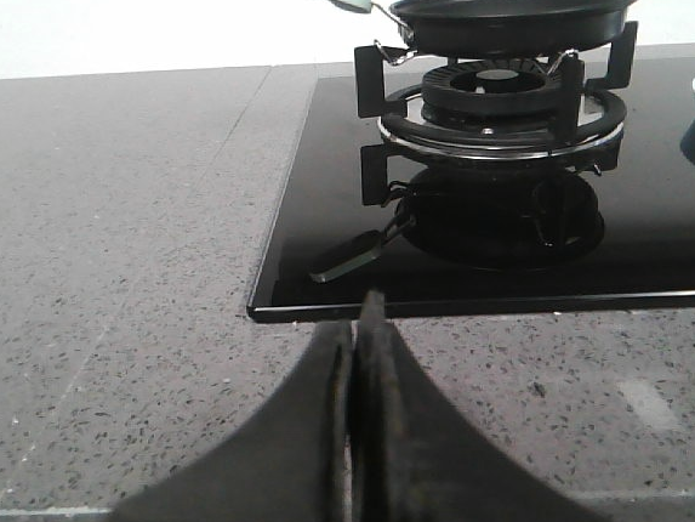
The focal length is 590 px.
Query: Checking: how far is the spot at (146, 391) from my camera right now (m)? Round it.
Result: Roughly 0.22 metres.
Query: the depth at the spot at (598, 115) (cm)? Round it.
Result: Roughly 41 centimetres.
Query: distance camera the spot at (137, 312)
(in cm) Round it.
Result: Roughly 26 centimetres.
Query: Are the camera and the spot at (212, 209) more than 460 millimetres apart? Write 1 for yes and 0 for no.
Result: 0
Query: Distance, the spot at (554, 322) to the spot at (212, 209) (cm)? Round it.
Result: Roughly 21 centimetres.
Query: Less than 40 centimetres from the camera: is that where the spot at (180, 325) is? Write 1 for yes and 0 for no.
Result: 1
